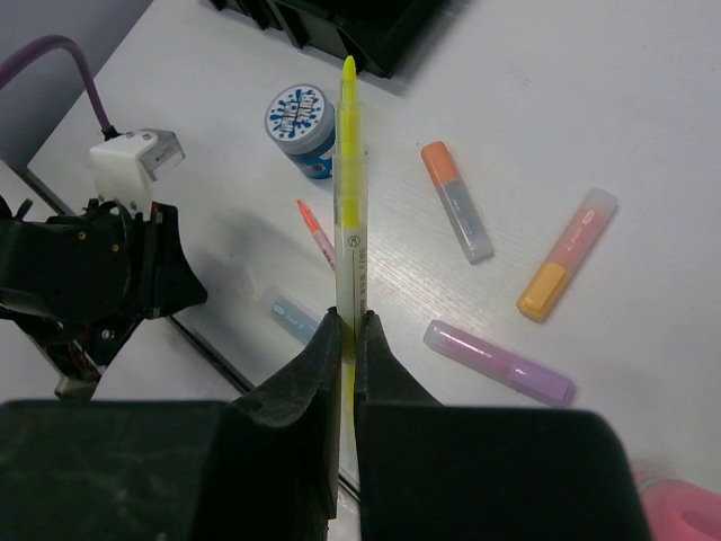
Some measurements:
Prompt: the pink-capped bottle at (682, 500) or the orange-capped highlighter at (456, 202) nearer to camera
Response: The pink-capped bottle is closer to the camera.

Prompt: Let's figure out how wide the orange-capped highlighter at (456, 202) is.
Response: Maybe 2.5cm.

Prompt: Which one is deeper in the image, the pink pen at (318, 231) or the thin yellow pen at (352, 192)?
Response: The pink pen.

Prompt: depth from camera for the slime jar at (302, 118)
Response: Around 39.8cm.

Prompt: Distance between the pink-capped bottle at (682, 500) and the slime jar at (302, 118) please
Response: approx 37.1cm

